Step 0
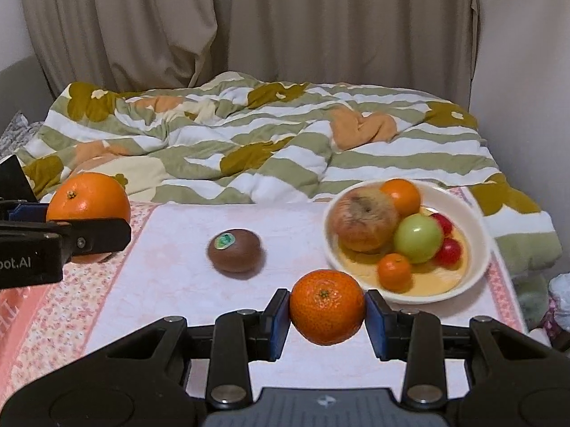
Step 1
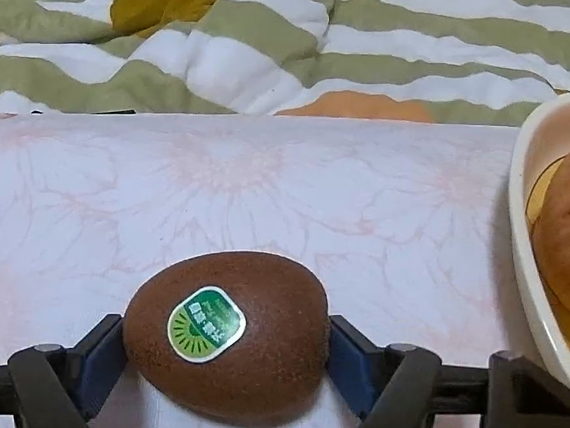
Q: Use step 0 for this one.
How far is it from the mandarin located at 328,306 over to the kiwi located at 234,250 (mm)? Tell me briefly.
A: Straight line: 244 millimeters.
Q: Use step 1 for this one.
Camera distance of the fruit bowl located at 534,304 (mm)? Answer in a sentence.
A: It's roughly 133 millimeters from the lens.
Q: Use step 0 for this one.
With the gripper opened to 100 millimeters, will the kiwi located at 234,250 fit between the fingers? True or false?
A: True
